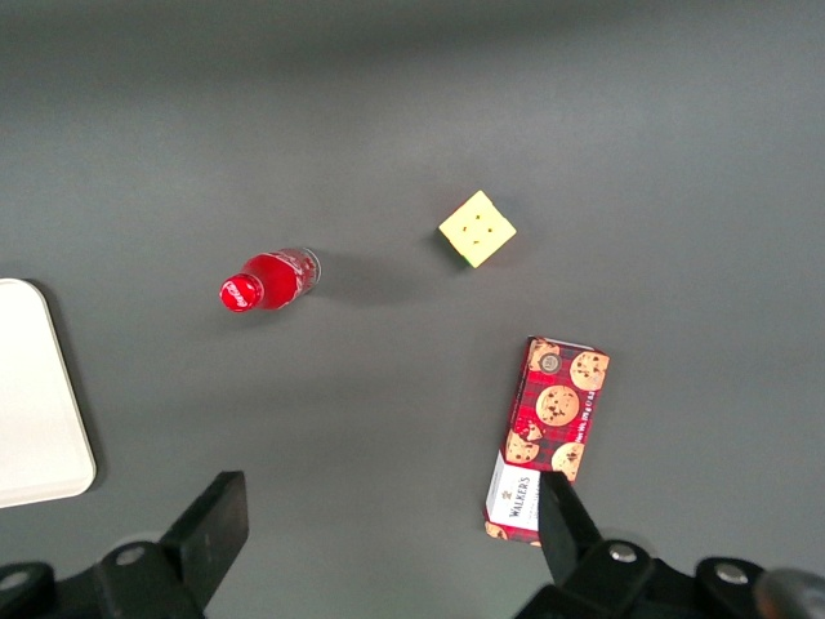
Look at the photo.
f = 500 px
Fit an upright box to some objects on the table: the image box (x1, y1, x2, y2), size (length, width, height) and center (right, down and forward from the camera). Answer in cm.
- red soda bottle: [220, 248, 321, 312]; [4.8, 4.3, 18.3]; [-12.0, -3.2, 46.9] cm

